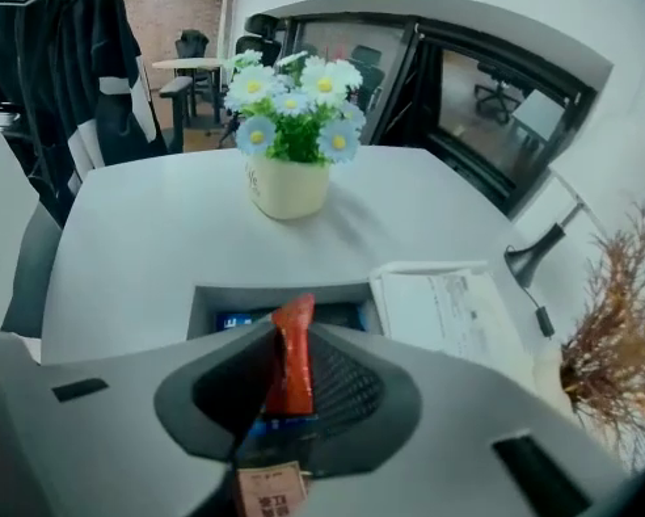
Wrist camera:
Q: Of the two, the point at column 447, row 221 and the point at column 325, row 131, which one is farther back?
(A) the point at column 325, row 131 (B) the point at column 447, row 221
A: B
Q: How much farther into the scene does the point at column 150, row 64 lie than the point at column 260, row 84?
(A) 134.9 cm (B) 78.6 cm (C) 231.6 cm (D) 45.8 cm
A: A
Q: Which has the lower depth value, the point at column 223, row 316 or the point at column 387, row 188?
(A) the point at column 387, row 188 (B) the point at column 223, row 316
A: B
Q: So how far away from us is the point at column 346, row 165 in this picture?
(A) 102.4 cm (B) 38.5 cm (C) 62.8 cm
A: B
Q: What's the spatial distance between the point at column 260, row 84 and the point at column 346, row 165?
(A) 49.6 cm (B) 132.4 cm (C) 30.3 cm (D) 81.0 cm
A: C
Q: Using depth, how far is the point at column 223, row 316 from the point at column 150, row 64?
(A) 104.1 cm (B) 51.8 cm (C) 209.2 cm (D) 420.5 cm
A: D
